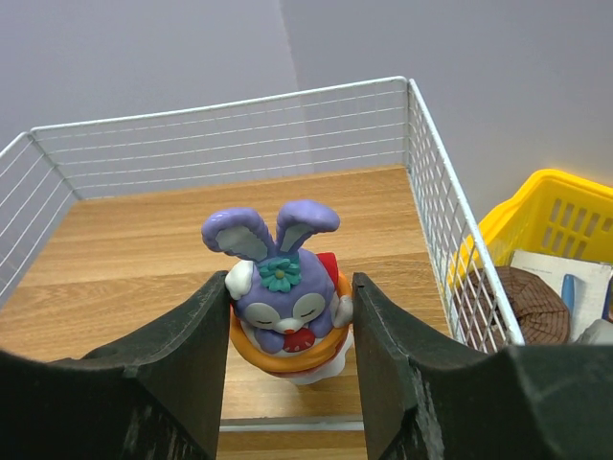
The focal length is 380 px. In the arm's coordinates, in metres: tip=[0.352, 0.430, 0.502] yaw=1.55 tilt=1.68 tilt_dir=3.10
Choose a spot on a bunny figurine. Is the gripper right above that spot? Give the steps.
Bunny figurine: pixel (290, 292)
Going straight down, the gripper lands at: (316, 362)
Error right in the image ~ 0.002 m
Error up in the image ~ -0.019 m (measured in the arm's xy plane; from this camera angle, the point appears above the landing spot)
Image right, in the arm's axes = (cos(yaw), sin(yaw)) = (cos(1.55), sin(1.55)) = (0.021, 1.000)
Image up, in the arm's axes = (-sin(yaw), cos(yaw)) = (-1.000, 0.021)
Move = error right * image right + error up * image up = 0.002 * (0.021, 1.000) + (-0.019) * (-1.000, 0.021) = (0.019, 0.002) m
Goal = tip + move = (0.352, 0.430) + (0.019, 0.002) = (0.371, 0.432) m
Length of the move = sqrt(0.019**2 + 0.002**2) = 0.019 m
Lined up (within 0.02 m)? 0.019 < 0.02, so yes
